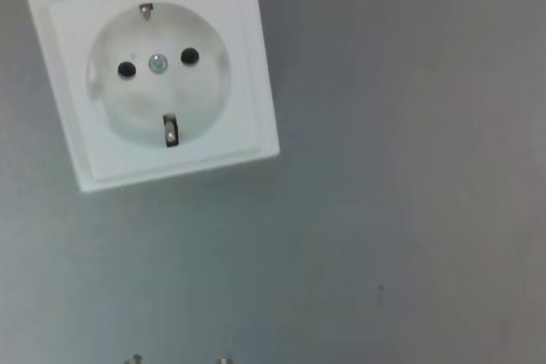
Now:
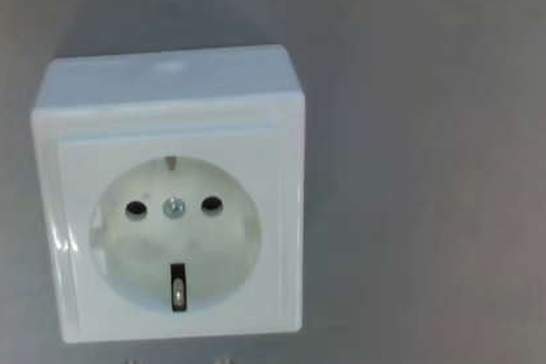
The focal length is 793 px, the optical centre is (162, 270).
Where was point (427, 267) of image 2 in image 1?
[396, 107]
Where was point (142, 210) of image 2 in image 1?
[132, 71]
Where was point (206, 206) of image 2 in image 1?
[185, 59]
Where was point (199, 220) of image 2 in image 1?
[181, 72]
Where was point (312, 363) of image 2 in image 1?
[308, 213]
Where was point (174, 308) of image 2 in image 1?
[168, 144]
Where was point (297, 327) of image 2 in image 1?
[277, 152]
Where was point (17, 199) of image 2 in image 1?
[29, 94]
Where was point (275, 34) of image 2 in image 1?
out of view
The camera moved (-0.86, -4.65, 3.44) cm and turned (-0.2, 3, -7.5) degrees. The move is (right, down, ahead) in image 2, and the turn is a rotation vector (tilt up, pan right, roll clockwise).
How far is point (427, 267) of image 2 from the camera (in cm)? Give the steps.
Same point in image 1: (396, 107)
Lens distortion: small
With the camera's turn undone = (396, 107) rotated by (0.2, -3, 7.5) degrees = (371, 135)
Parallax in y = 135 - 267 = -132 px
Pixels from centre = 135 - 270 = -135 px
Depth = (focal length × move down - pixels from centre × move ahead) / parallax = (793 × (-4.65) - (-135) × 3.44) / (-132) = (-3687.45 - (-464.4)) / (-132) = -3223.05 / (-132) = 24.4 cm
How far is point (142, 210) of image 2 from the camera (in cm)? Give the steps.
Same point in image 1: (132, 71)
Lens distortion: small
With the camera's turn undone = (132, 71) rotated by (0.2, -3, 7.5) degrees = (117, 63)
Parallax in y = 63 - 210 = -147 px
Pixels from centre = 63 - 270 = -207 px
Depth = (focal length × move down - pixels from centre × move ahead) / parallax = (793 × (-4.65) - (-207) × 3.44) / (-147) = (-3687.45 - (-712.08)) / (-147) = -2975.37 / (-147) = 20.2 cm
